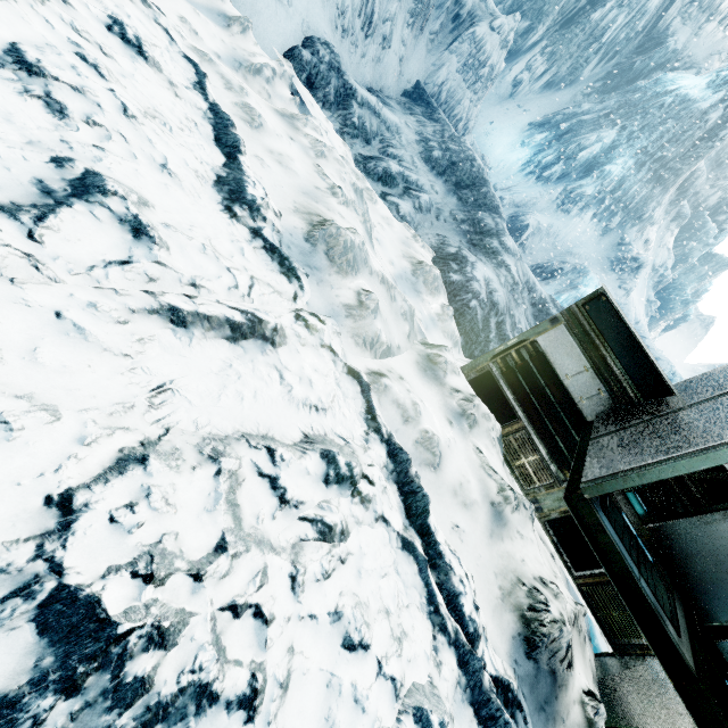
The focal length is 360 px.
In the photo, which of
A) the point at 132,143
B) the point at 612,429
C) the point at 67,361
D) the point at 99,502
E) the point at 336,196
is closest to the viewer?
the point at 99,502

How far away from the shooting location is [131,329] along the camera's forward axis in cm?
296

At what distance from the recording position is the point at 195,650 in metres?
2.01

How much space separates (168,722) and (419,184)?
51.2 ft

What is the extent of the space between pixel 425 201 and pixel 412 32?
10.3 metres

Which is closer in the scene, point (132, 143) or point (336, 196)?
point (132, 143)

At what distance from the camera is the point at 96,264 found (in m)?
2.97

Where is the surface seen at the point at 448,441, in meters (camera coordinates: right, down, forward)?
(1.53, 1.40, 6.55)

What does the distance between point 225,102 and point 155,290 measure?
18.1 feet

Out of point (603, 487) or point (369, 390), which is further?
point (369, 390)

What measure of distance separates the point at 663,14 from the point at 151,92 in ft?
147

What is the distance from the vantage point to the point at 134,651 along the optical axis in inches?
69.5

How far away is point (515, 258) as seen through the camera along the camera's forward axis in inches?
613

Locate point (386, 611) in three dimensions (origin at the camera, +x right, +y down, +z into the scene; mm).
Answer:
(219, 2447, 3600)

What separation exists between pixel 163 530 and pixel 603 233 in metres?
35.1

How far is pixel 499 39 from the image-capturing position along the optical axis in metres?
19.8

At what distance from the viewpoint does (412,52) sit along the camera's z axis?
1836cm

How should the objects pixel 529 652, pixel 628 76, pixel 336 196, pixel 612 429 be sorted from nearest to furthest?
pixel 529 652 → pixel 612 429 → pixel 336 196 → pixel 628 76

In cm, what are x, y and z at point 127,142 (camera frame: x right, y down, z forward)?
(-265, -248, 408)

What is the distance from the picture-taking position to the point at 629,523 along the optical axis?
5.30 m

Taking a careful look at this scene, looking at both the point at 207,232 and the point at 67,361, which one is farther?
the point at 207,232

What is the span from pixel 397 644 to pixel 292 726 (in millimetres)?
1296

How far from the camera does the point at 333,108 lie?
12852 mm
